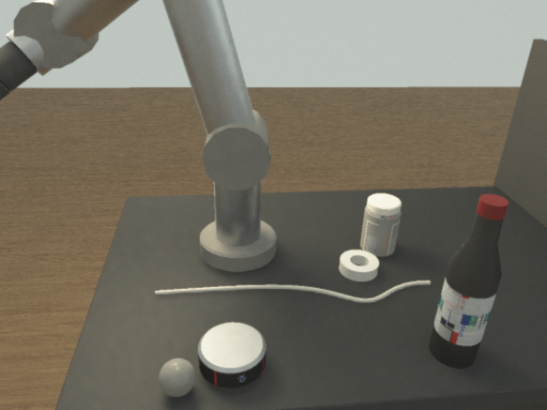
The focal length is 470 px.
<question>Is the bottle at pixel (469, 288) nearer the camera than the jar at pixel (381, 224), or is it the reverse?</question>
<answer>The bottle.</answer>
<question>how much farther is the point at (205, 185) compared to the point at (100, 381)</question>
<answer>233.8 centimetres.</answer>
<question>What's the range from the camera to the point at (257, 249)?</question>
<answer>77.5 centimetres.</answer>
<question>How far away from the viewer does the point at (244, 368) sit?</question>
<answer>55.6 centimetres.</answer>
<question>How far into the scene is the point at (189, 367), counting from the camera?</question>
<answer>55.2 centimetres.</answer>
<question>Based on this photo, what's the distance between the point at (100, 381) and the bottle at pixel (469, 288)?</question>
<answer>45.7 centimetres.</answer>
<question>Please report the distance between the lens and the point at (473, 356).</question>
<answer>60.2 centimetres.</answer>
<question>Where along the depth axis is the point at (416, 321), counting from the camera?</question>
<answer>68.3 centimetres.</answer>
